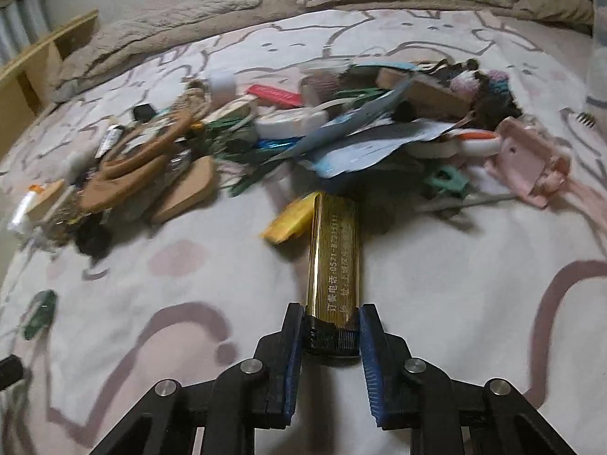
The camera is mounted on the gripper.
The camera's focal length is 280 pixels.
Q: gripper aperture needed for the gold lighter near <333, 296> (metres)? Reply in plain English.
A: It's about 0.024 metres across.
